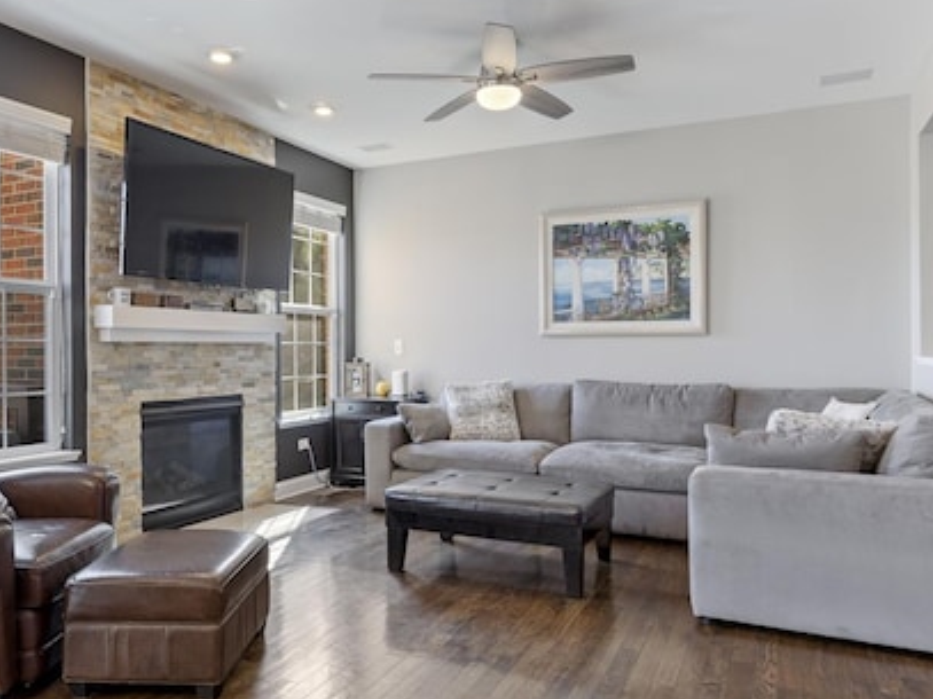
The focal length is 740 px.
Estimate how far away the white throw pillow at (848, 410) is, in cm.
426.2
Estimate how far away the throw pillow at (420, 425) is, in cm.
534.8
